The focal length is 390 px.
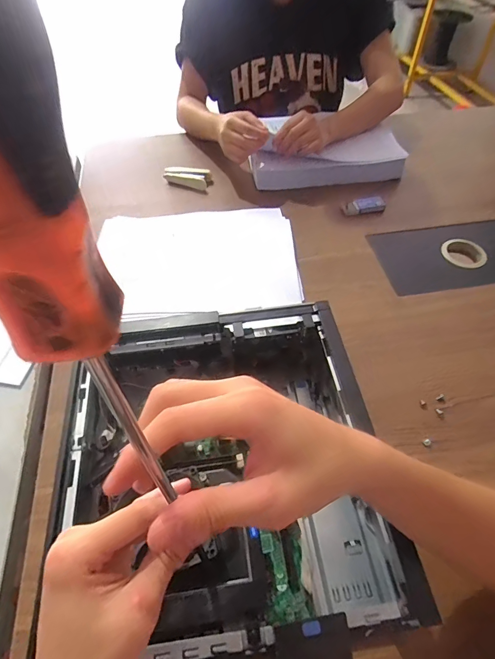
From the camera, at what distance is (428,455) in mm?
447

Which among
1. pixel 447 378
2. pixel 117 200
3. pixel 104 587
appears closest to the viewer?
pixel 104 587

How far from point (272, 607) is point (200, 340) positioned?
270 millimetres

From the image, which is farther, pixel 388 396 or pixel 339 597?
pixel 388 396

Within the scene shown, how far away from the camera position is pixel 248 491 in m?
0.187

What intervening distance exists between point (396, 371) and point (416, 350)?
45 mm

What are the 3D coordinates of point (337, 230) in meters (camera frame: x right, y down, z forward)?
(0.162, -0.178, 0.693)

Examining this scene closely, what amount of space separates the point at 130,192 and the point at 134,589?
2.362 ft

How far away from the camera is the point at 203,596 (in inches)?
11.41

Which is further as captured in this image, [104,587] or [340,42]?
[340,42]

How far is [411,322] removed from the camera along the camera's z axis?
1.832 feet

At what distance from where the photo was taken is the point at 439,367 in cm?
51.0

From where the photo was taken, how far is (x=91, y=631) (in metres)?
0.193

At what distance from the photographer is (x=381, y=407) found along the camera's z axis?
1.629ft

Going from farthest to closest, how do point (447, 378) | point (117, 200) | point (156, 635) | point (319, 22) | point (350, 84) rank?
point (350, 84) → point (319, 22) → point (117, 200) → point (447, 378) → point (156, 635)

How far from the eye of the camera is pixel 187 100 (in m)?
0.910

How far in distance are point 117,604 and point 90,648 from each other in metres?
0.020

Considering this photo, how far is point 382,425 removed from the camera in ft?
1.589

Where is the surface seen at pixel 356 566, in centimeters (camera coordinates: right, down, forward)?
(10.5, 22.8, 37.1)

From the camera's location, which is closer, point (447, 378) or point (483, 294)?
point (447, 378)

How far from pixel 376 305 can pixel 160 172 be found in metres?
0.535

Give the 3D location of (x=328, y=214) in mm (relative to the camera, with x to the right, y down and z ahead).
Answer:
(152, -215, 721)
